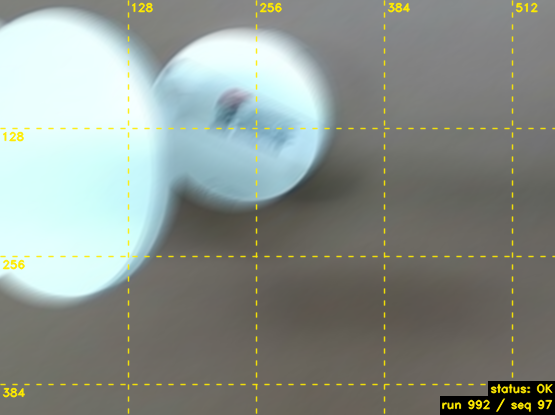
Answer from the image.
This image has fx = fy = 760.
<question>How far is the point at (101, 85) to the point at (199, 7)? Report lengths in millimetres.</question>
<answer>about 255 mm</answer>
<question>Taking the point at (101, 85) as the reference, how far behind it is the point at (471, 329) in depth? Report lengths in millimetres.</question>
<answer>about 261 mm</answer>
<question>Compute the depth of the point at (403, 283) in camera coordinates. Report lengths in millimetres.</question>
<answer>about 557 mm</answer>
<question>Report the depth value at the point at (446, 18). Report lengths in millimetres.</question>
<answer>about 509 mm</answer>
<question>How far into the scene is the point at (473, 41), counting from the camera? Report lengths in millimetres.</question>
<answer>about 510 mm</answer>
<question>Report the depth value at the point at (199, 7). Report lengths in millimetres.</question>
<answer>about 534 mm</answer>
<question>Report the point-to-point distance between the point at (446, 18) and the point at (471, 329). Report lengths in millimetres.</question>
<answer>about 229 mm</answer>
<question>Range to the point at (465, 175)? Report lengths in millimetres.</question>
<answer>about 532 mm</answer>
